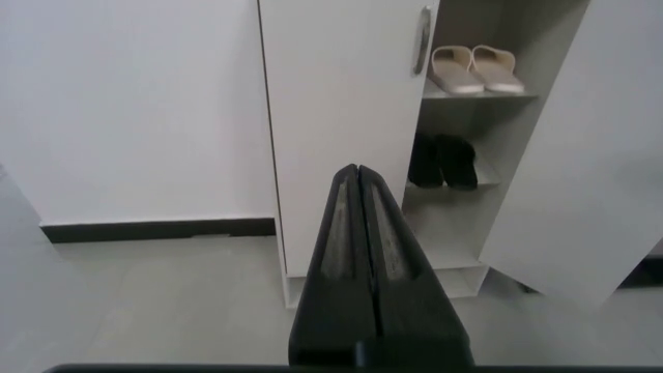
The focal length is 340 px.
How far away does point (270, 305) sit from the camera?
73.5cm

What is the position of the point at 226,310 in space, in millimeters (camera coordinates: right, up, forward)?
(-225, -258, 722)

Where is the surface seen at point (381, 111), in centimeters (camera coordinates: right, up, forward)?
(7.1, 11.1, 47.2)

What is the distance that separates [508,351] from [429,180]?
39.2 centimetres

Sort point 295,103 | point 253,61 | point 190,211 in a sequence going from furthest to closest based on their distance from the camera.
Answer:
point 190,211
point 253,61
point 295,103

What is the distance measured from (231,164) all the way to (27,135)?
1.324 feet

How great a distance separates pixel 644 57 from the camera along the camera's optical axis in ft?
1.330

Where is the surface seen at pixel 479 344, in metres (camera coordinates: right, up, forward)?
(0.301, -0.313, 0.678)

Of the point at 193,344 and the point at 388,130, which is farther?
the point at 193,344

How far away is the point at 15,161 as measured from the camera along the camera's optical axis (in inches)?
27.78

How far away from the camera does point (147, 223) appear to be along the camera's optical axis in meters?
0.838

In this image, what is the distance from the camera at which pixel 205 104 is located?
667mm

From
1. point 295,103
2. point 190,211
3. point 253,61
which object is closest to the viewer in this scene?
point 295,103

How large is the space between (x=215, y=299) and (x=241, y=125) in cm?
38.5

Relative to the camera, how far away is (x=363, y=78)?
43.8 cm

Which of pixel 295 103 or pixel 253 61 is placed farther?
pixel 253 61

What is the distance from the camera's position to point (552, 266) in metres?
0.605

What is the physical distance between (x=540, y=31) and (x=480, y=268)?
467mm

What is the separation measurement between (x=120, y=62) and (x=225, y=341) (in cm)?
56.3

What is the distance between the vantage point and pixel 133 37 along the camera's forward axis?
0.581 meters

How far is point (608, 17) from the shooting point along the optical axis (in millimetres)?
408

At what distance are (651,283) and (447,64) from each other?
74.0 cm
